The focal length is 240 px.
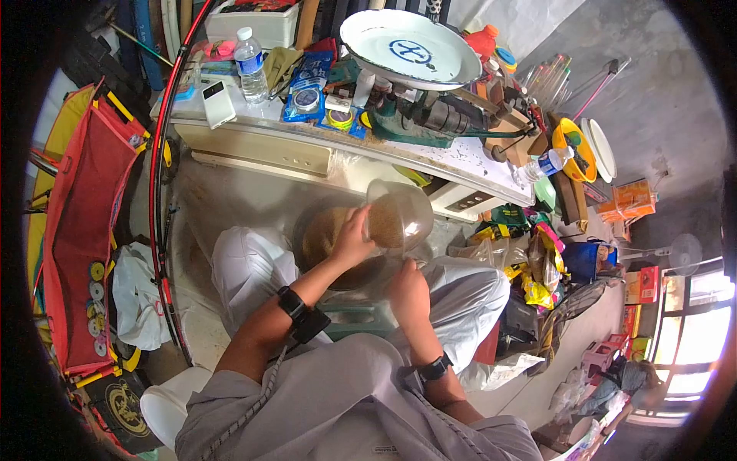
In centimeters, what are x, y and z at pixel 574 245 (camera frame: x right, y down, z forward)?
(115.0, 11.9, 104.9)

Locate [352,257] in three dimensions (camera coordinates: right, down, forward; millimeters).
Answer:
(-56, 60, 445)

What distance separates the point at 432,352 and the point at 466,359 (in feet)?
0.658

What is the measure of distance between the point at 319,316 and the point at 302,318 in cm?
3.1

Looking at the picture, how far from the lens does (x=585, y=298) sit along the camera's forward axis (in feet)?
3.903

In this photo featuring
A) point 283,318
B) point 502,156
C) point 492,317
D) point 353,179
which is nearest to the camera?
point 283,318

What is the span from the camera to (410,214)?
20.51 inches

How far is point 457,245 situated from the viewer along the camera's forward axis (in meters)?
1.021

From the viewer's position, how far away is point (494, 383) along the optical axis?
33.31 inches

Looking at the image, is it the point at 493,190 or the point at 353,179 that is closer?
the point at 493,190

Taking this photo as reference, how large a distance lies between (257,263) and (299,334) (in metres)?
0.152

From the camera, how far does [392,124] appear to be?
1.691ft

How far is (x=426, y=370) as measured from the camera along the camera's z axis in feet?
1.120

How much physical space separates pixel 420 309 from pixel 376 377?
0.465ft

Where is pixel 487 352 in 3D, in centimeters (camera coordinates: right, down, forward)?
(44.2, 52.8, 80.1)

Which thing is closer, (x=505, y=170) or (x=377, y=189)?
(x=377, y=189)

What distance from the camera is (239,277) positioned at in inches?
14.12

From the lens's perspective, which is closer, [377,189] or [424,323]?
[424,323]

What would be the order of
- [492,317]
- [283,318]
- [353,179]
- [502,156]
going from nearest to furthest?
[283,318] < [492,317] < [502,156] < [353,179]

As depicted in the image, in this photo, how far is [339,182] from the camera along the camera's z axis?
0.836 m

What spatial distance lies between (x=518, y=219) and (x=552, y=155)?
0.457m

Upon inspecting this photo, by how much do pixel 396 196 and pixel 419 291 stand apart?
8.73 inches

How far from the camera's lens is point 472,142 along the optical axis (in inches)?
24.72
